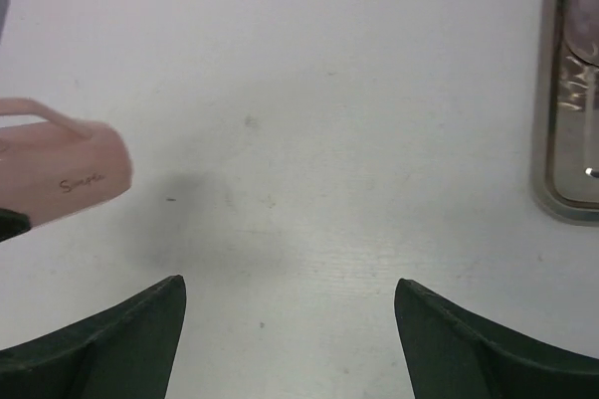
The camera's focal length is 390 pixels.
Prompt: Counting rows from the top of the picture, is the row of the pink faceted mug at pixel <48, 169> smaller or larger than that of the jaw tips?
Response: smaller

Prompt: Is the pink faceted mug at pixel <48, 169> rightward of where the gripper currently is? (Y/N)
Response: N

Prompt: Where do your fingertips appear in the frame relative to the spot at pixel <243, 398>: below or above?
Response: above

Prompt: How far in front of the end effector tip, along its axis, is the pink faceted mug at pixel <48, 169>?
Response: 149 mm

